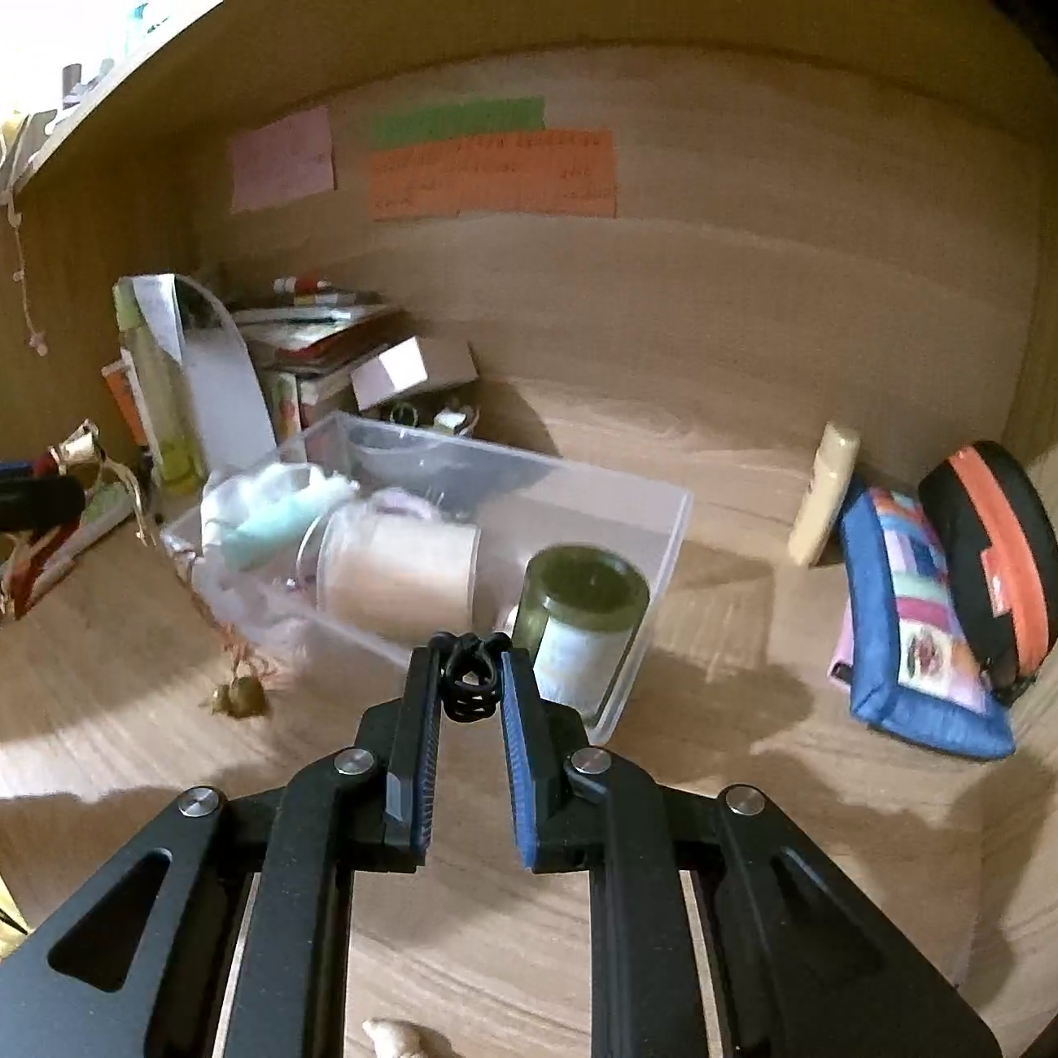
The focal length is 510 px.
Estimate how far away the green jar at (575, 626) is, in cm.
16.3
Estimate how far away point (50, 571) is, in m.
0.343
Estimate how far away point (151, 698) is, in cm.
25.8
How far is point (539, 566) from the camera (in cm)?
16.2
